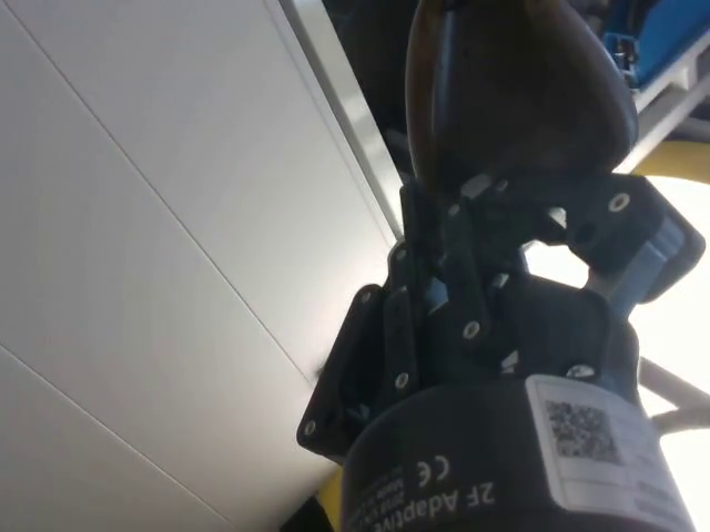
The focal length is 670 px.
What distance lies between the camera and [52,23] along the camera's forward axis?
1028mm

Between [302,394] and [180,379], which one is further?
[302,394]

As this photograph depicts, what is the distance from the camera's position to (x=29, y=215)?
1.141m

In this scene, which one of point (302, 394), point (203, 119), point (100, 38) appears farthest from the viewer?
point (302, 394)

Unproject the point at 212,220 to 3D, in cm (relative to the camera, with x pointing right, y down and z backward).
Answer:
(-28.4, -11.4, -132.3)

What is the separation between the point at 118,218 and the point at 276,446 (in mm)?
790

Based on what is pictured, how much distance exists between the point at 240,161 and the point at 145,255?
0.253 metres

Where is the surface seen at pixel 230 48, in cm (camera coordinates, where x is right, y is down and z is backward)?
(-22.2, -40.2, -118.5)

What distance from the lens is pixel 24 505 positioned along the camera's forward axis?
4.616 ft

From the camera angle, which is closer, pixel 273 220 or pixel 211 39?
pixel 211 39

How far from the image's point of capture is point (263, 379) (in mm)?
1603

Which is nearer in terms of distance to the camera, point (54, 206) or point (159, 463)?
point (54, 206)

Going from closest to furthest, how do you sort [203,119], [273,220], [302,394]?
[203,119], [273,220], [302,394]

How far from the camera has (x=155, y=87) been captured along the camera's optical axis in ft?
3.768

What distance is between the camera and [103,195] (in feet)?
3.902

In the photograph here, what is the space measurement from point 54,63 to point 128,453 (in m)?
0.841

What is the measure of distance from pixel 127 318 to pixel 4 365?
22.5 cm

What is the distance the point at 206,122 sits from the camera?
4.020ft

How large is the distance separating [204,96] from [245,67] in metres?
0.093

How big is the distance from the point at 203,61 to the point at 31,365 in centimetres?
64.6

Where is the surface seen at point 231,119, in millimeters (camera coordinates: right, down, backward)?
(-232, -293, -1247)

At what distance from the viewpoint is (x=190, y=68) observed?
1.164m

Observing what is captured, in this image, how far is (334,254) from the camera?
155.2cm
